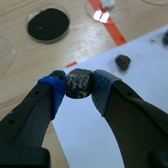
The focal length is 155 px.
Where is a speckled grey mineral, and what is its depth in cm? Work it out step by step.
Position in the image: (78, 82)
Edges: (65, 83), (91, 84)
Apparent size = √((91 - 65)² + (84 - 83)²) = 26 px
Real size ≈ 2.4 cm
Depth = focal length × real size / apparent size = 155 × 2.4 / 26 = 14.3 cm
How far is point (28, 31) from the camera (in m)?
0.303
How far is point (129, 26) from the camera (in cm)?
29.8
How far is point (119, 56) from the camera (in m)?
0.264
